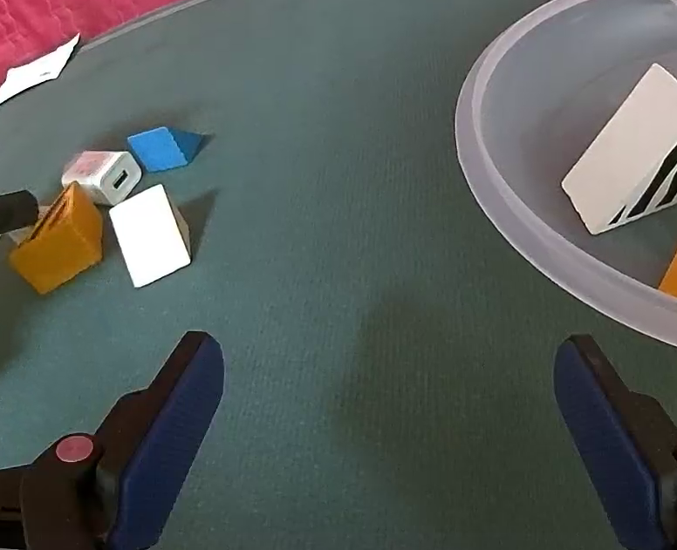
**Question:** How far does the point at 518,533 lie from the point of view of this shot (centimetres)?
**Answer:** 12.1 centimetres

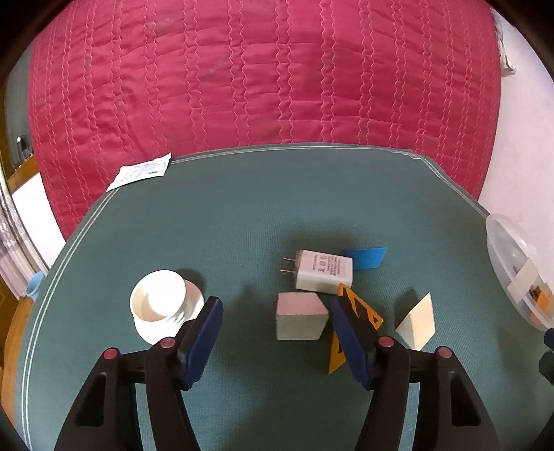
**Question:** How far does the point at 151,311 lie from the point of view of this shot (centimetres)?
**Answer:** 13.6 centimetres

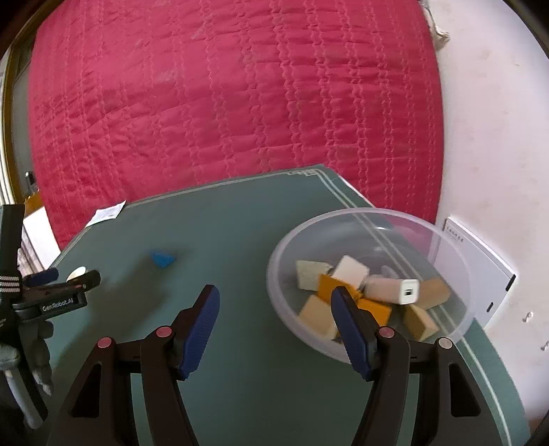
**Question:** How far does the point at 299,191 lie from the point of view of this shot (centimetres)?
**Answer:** 46.2 centimetres

